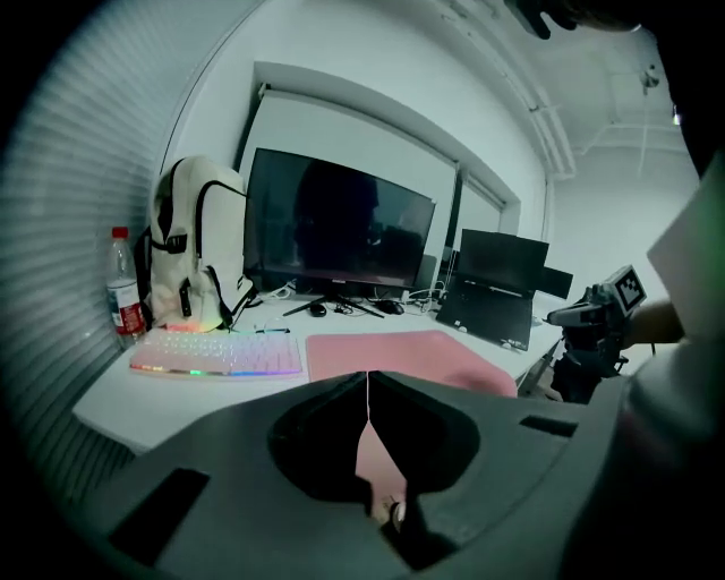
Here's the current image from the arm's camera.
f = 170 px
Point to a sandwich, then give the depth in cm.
I don't see any sandwich in this image.
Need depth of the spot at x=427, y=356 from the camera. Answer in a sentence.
Relative to the camera, the spot at x=427, y=356 sits at a depth of 39.5 centimeters.
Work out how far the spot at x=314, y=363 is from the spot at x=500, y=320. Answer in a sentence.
The distance separating the spot at x=314, y=363 and the spot at x=500, y=320 is roughly 66.3 centimeters.
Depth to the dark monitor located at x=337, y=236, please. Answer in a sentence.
Measured from the camera, the dark monitor located at x=337, y=236 is 50.9 centimeters away.
